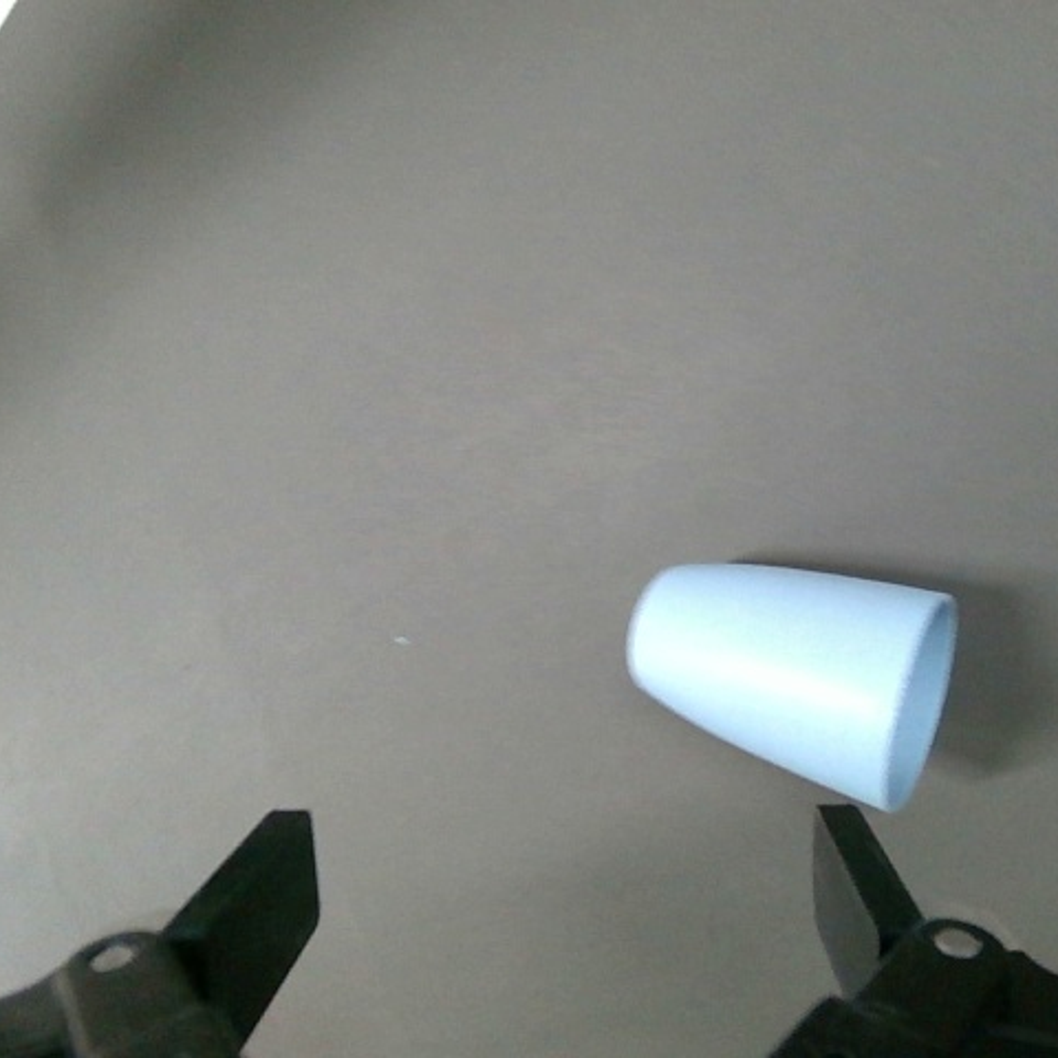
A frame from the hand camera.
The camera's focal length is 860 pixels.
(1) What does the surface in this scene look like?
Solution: A plain, smooth grey surface
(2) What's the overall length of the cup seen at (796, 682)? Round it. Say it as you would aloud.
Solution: Twelve centimetres
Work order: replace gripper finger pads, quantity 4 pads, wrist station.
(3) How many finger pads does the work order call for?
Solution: 4 pads
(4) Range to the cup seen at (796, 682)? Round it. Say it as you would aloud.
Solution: Twenty-eight centimetres
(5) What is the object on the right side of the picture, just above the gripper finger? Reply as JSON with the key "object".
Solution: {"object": "cup"}
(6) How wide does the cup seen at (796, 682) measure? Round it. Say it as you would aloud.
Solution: Seven centimetres
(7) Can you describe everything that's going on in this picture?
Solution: A pale blue or white cup lies on its side on a plain grey surface, with its open end facing right and a shadow beside it. Two black gripper fingers reach in from the bottom corners. The rest of the surface is nearly empty, apart from a tiny pale speck.
